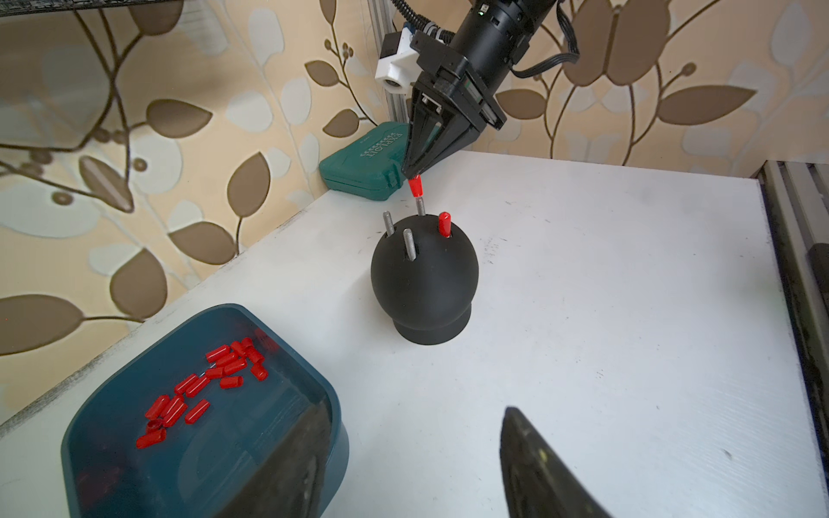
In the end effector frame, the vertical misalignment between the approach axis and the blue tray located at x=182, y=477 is 204mm down.
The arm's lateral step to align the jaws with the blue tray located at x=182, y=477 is 215mm to the left.
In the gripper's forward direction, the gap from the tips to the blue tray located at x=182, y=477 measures 91mm.
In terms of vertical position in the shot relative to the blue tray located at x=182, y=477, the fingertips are further up.
